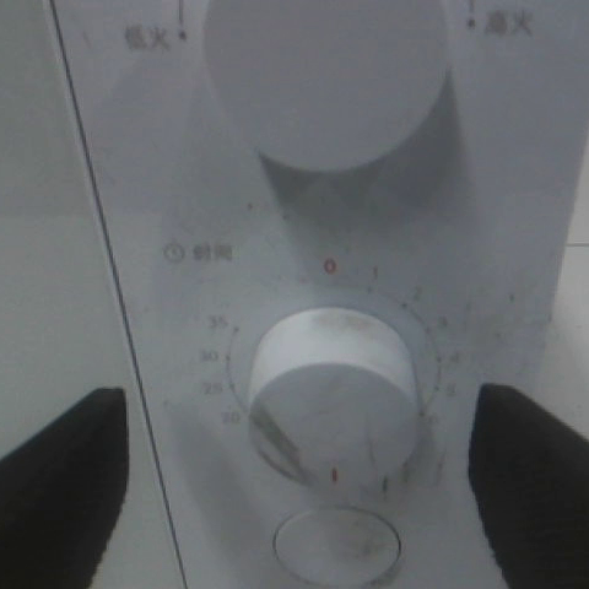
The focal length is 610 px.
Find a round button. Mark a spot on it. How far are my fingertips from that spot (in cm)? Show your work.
Where the fingertips would meet: pixel (300, 431), depth ≈ 12.0 cm
Round button: pixel (335, 545), depth ≈ 17.1 cm
Forward = object depth - fingertip depth = 17.1 - 12.0 = 5.1 cm
Right of the fingertips ≈ 1.0 cm
Down from the fingertips ≈ 4.5 cm
Distance = sqrt(forward^2 + right^2 + down^2) = sqrt(5.1^2 + 1.0^2 + 4.5^2) = 6.9 cm
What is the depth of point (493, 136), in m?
0.11
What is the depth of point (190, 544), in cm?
17.6
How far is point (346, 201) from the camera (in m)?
0.12
